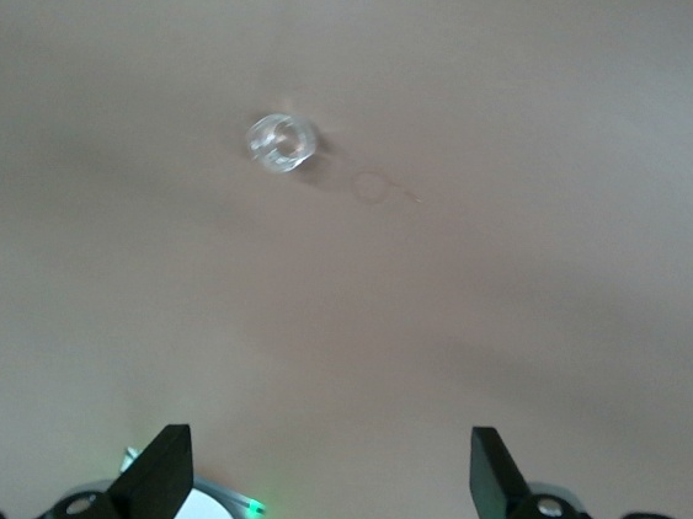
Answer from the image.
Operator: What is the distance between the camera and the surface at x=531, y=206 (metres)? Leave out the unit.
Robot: 0.448
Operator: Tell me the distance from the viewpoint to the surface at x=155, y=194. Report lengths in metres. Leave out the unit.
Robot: 0.510
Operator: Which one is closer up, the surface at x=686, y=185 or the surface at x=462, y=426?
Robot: surface at x=686, y=185
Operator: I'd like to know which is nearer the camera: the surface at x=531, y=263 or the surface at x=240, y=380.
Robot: surface at x=531, y=263
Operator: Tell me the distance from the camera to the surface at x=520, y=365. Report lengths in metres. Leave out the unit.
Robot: 0.503
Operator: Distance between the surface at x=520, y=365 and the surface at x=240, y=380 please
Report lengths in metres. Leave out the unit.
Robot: 0.321
